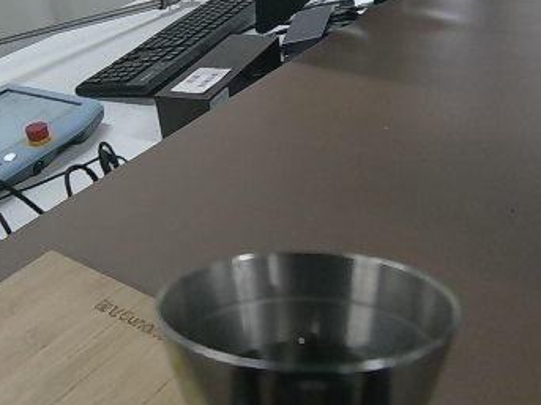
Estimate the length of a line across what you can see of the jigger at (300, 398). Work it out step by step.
Physical size ≈ 3.6 cm
Opposite edges: (183, 398), (431, 398)
Size in pixels = 431 - 183 = 248 px
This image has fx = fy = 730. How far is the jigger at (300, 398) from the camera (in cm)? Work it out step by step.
Depth = focal length · physical size / size in pixels = 730 · 3.6 / 248 = 10.6 cm
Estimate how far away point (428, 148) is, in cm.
64.3
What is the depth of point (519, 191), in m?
0.571
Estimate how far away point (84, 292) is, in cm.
48.1
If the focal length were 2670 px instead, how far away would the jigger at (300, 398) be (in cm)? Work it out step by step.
Depth = focal length · physical size / size in pixels = 2670 · 3.6 / 248 = 38.8 cm
